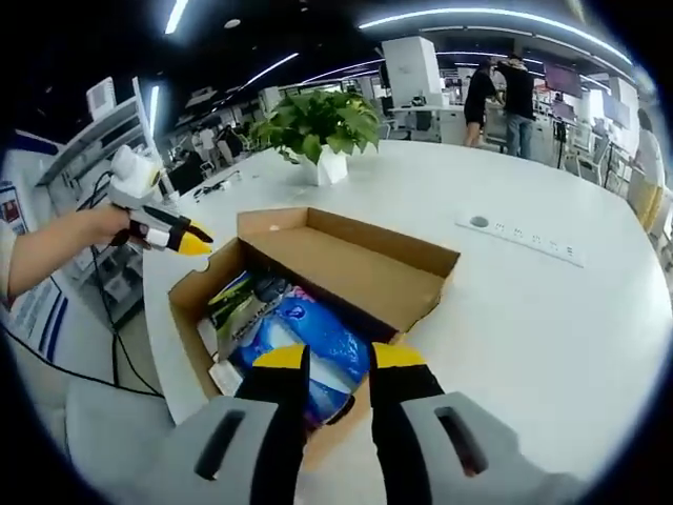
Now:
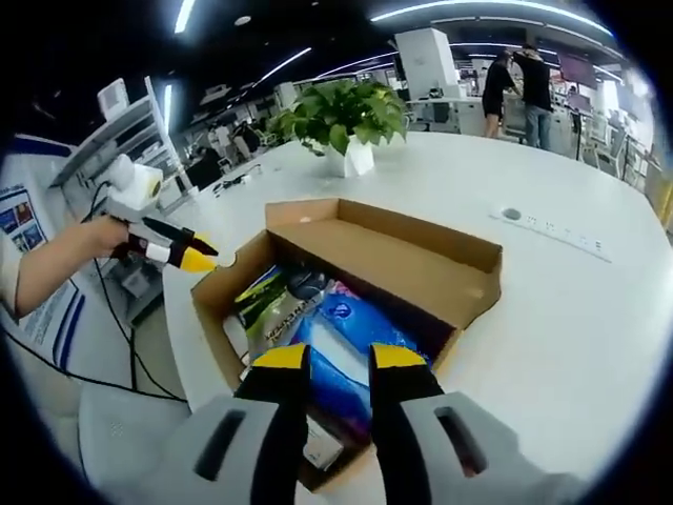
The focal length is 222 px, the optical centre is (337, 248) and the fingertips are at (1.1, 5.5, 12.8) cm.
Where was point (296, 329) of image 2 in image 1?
[257, 329]
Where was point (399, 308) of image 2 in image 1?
[349, 311]
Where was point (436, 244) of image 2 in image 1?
[397, 252]
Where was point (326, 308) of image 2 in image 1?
[283, 310]
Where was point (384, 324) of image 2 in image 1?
[336, 326]
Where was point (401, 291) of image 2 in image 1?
[352, 297]
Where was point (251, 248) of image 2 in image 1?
[223, 255]
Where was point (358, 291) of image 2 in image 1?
[313, 295]
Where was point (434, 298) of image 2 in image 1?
[384, 302]
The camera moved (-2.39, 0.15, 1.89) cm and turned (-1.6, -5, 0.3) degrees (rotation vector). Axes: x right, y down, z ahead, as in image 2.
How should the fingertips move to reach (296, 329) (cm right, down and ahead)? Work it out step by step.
Match in image 1: (257, 329)
Lens distortion: too large to triangulate
Depth by eye ≈ 19.0 cm
Right of the camera ≈ -3.8 cm
Down from the camera ≈ 7.4 cm
From the fingertips = (right, down, depth) − fingertips = (-3.8, 7.4, 19.0) − (1.1, 5.5, 12.8) = (-4.9, 1.9, 6.2) cm
Between the fingers? no
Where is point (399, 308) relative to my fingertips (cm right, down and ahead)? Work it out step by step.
Match in image 1: (349, 311)
Lens distortion: too large to triangulate
Depth by eye ≈ 17.9 cm
Right of the camera ≈ 5.2 cm
Down from the camera ≈ 5.1 cm
From the fingertips = (right, down, depth) − fingertips = (5.2, 5.1, 17.9) − (1.1, 5.5, 12.8) = (4.1, -0.4, 5.1) cm
Between the fingers? no
